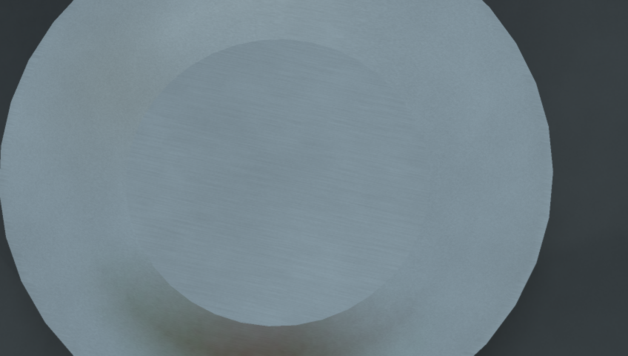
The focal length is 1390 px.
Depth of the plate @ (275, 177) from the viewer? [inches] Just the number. 20.6
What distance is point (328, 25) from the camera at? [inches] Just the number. 21.2
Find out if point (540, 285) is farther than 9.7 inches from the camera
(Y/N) Y.
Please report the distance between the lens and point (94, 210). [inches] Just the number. 20.2
